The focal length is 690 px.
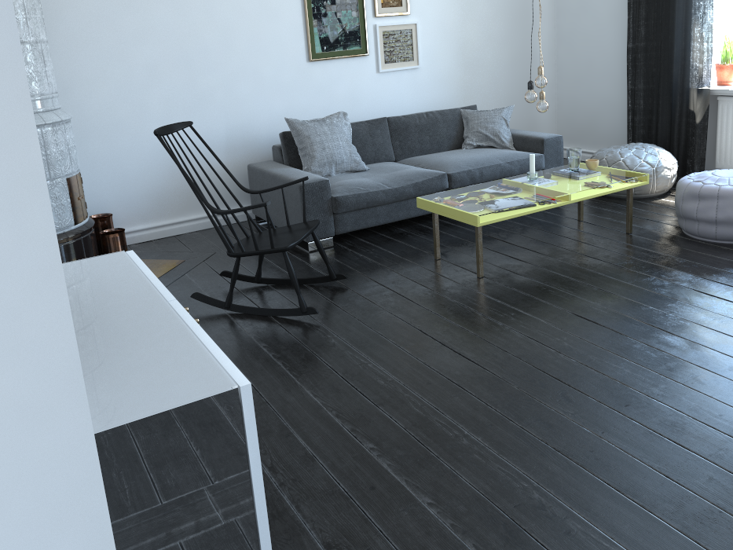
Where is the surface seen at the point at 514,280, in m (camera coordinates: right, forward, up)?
(0.84, 3.92, -0.03)

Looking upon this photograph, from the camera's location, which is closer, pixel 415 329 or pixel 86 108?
pixel 415 329

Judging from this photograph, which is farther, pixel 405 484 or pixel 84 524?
pixel 405 484

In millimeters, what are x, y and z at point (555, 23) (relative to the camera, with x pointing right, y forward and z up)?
(1889, 6688, 2503)

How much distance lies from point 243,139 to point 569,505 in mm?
4033

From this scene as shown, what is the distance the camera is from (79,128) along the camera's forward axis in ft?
15.8

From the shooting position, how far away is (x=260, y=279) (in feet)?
13.6

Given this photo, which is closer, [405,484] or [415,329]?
[405,484]

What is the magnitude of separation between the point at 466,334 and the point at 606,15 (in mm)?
4245

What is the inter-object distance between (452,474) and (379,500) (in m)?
0.26

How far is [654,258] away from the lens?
4.10 m

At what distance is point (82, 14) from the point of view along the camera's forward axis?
4614mm

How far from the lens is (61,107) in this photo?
4718 millimetres

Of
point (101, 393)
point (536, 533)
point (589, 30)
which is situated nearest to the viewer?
point (536, 533)

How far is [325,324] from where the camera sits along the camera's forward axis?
3564 mm

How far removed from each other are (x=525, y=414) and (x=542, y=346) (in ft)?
1.90

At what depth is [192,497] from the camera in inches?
58.7

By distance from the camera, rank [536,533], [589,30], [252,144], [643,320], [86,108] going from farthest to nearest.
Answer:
[589,30] > [252,144] > [86,108] > [643,320] > [536,533]

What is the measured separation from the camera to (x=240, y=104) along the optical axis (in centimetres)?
533

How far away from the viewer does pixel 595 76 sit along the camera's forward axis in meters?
6.43

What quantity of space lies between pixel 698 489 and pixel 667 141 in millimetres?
4327

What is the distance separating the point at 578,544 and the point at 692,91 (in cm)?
460

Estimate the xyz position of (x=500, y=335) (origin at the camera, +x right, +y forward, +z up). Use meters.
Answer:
(0.63, 3.29, -0.28)
